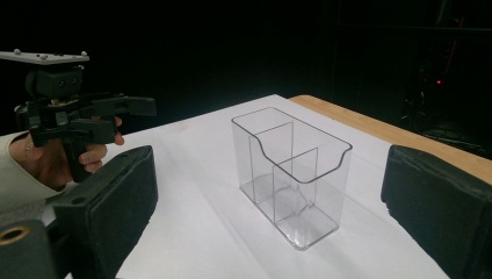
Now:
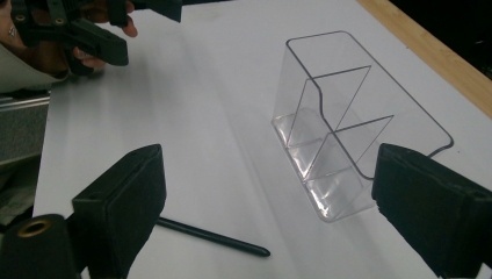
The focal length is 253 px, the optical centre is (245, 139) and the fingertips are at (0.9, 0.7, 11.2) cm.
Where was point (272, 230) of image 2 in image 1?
[254, 267]
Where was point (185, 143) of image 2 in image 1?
[169, 218]
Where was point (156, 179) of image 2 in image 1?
[146, 182]
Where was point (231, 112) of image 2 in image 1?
[205, 188]
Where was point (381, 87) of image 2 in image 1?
[303, 132]
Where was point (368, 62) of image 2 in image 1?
[290, 119]
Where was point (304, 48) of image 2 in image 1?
[245, 121]
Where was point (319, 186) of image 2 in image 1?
[288, 224]
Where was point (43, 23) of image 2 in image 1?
[50, 129]
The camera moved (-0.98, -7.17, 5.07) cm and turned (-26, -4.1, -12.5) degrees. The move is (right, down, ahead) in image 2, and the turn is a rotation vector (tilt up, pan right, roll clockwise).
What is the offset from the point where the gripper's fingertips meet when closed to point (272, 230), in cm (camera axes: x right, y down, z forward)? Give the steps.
In image 1: (254, 267)
Lens distortion: small
Without the rotation = (254, 267) rotated by (26, 4.1, 12.5) degrees = (257, 144)
Shift in y = 144 - 230 = -86 px
Pixels from centre = 144 - 139 = 5 px
Depth = (focal length · move down - pixels from centre · move ahead) / shift = (253 · (-7.17) - 5 · 5.07) / (-86) = (-1814.01 - 25.35) / (-86) = -1839.36 / (-86) = 21.4 cm
Right of the camera = (x - centre x) · depth / focal length = (272 - 245) · 21.4 / 253 = 2.3 cm
Down from the camera = (y - centre y) · depth / focal length = (230 - 139) · 21.4 / 253 = 7.7 cm
From the fingertips = (right, down, depth) - fingertips = (2.3, 7.7, 21.4) - (0.9, 0.7, 11.2) = (1.4, 7.0, 10.2) cm
Between the fingers? no
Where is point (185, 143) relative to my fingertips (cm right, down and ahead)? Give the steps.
In image 1: (169, 218)
Lens distortion: small
Without the rotation = (169, 218) rotated by (26, 4.1, 12.5) degrees = (188, 85)
Shift in y = 85 - 143 = -58 px
Pixels from centre = 85 - 139 = -54 px
Depth = (focal length · move down - pixels from centre · move ahead) / shift = (253 · (-7.17) - (-54) · 5.07) / (-58) = (-1814.01 - (-273.78)) / (-58) = -1540.23 / (-58) = 26.6 cm
Right of the camera = (x - centre x) · depth / focal length = (185 - 245) · 26.6 / 253 = -6.3 cm
Down from the camera = (y - centre y) · depth / focal length = (143 - 139) · 26.6 / 253 = 0.4 cm
From the fingertips = (right, down, depth) - fingertips = (-6.3, 0.4, 26.6) - (0.9, 0.7, 11.2) = (-7.2, -0.3, 15.4) cm
Between the fingers? no
